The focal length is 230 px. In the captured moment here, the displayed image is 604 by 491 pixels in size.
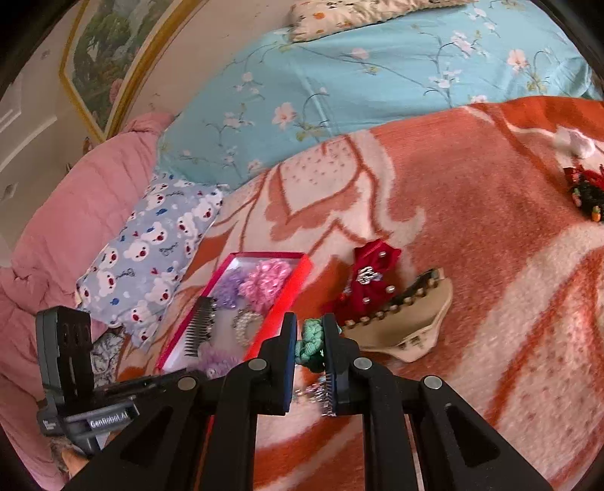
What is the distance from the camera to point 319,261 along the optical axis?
1.151 feet

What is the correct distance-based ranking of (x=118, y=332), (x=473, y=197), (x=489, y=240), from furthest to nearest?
(x=118, y=332), (x=473, y=197), (x=489, y=240)

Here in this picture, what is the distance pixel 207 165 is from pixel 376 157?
0.515 metres

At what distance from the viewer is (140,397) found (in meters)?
0.112

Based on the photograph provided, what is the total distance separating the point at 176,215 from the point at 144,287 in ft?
0.733

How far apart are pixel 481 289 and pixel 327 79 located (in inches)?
18.33

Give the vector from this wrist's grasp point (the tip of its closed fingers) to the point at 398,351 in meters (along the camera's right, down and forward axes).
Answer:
(0.080, 0.045, 0.053)

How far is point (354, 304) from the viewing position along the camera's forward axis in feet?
0.809

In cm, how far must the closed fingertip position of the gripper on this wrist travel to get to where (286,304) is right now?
18.1

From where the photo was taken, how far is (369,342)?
0.634 ft

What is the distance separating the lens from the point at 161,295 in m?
0.518

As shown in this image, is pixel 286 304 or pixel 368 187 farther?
pixel 368 187

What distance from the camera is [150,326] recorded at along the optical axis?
0.483 metres

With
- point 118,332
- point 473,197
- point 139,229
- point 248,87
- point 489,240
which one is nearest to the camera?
point 489,240

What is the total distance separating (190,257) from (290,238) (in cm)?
36.4

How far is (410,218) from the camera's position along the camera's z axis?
30.7cm

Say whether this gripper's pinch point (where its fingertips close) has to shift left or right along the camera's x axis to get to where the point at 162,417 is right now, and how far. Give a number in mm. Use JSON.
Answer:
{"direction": "left", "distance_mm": 47}

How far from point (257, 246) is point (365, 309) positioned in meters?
0.301

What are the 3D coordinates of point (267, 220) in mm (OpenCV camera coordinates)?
(-87, -87, 507)

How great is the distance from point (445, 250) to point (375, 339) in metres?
0.136

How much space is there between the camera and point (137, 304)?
0.466 meters

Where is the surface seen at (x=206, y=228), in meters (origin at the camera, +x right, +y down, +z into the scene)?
(-0.307, -0.094, 0.667)

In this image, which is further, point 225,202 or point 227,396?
point 225,202

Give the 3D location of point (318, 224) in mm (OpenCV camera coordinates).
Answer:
(22, -60, 407)

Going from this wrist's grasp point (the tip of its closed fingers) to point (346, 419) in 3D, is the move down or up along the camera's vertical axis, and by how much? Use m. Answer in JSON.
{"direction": "down", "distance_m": 0.115}

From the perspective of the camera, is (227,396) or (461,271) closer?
(227,396)

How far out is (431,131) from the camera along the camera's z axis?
1.110 ft
